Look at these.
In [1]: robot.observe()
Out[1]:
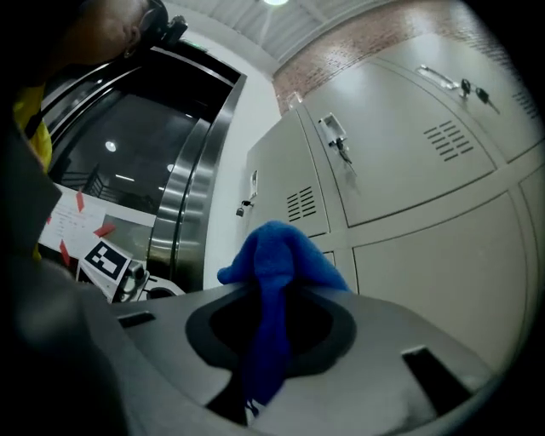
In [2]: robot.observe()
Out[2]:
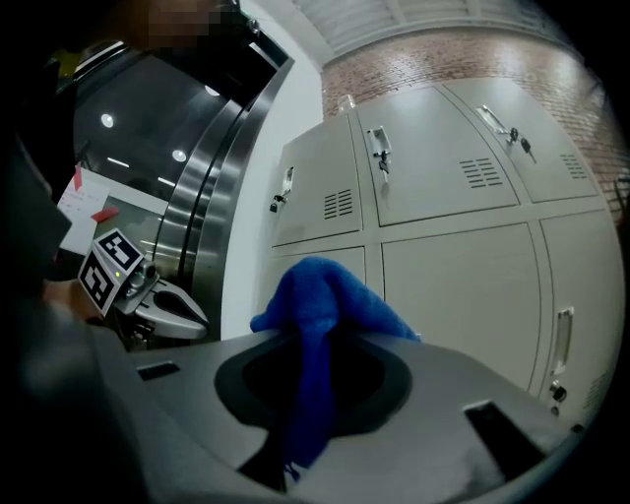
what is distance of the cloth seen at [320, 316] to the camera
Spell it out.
Eighty-eight millimetres
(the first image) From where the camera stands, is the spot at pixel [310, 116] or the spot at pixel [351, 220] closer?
The spot at pixel [351, 220]
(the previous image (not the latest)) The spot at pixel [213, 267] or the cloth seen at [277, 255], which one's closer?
The cloth seen at [277, 255]
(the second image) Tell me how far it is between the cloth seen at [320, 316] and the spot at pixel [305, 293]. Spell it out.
Seventeen millimetres
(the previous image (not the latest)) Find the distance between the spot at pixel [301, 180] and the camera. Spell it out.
Two hundred seventy-one millimetres
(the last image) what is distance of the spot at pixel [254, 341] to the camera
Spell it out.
Sixty-nine millimetres
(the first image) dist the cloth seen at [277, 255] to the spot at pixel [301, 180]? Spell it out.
Two hundred fifteen millimetres
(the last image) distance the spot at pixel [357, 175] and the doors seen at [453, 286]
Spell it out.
Two hundred seventy-six millimetres
